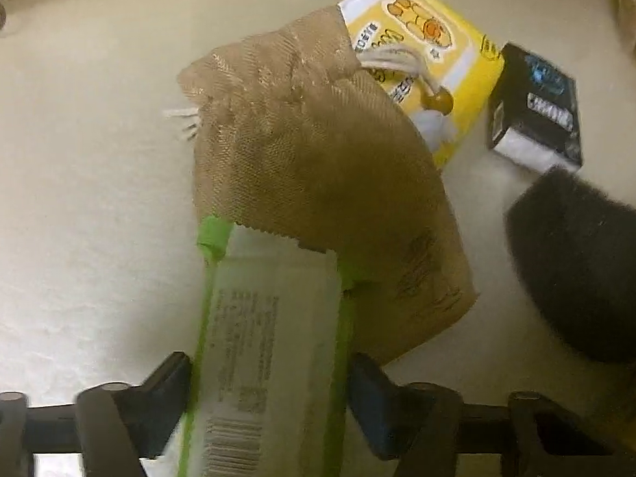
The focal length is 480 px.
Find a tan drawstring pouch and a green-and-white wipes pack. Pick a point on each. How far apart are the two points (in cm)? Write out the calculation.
Tan drawstring pouch: at (304, 150), depth ≈ 16.2 cm
Green-and-white wipes pack: at (268, 402), depth ≈ 13.2 cm
Gap across the image ≈ 7.8 cm
Depth gap = 16.2 - 13.2 = 3.0 cm
Total distance = √(gap across the image² + depth gap²) = √(7.8² + 3.0²) = 8.4 cm
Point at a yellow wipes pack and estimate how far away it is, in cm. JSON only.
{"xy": [387, 10], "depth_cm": 19.4}
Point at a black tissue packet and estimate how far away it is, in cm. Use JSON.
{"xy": [535, 124], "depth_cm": 21.1}
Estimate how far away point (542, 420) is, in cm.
8.2
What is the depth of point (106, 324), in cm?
17.1
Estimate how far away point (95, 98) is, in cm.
20.6
